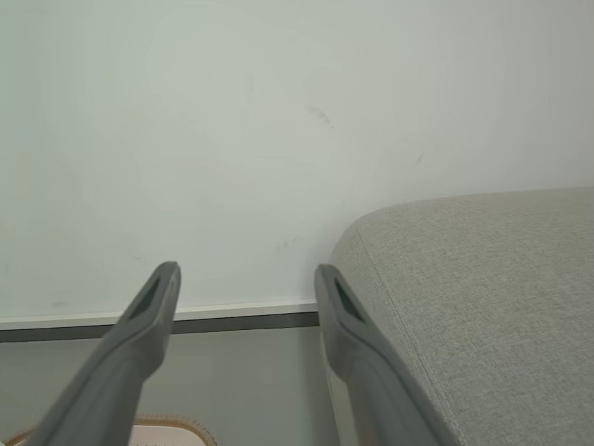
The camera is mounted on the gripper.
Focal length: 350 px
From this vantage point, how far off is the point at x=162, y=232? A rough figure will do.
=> ~606 millimeters.
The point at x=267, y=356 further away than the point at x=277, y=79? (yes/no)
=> Yes.
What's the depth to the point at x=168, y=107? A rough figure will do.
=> ~512 millimeters.
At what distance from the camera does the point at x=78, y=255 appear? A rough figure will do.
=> ~609 millimeters.
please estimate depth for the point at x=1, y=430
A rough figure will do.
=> ~497 millimeters.
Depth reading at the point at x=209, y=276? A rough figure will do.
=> ~660 millimeters.
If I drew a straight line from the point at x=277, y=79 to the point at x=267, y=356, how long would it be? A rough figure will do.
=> ~504 millimeters.
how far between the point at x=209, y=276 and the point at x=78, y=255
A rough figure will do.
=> ~259 millimeters.
